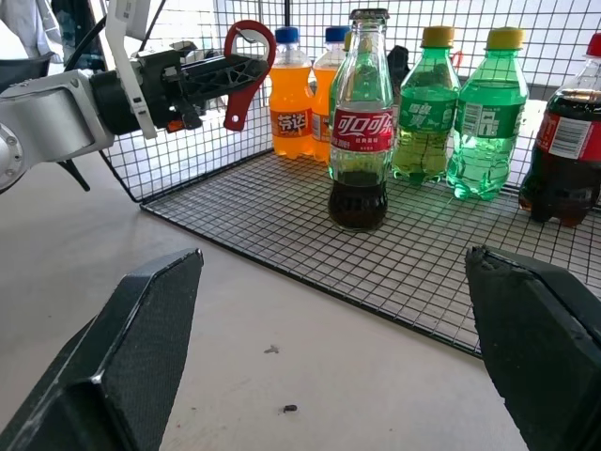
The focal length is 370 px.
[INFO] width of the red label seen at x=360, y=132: 1.2 inches
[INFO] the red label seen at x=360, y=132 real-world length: 1.9 inches
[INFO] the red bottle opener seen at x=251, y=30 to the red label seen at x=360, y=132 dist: 4.8 inches
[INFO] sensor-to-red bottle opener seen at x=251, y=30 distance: 11.8 inches
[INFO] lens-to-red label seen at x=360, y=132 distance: 11.8 inches
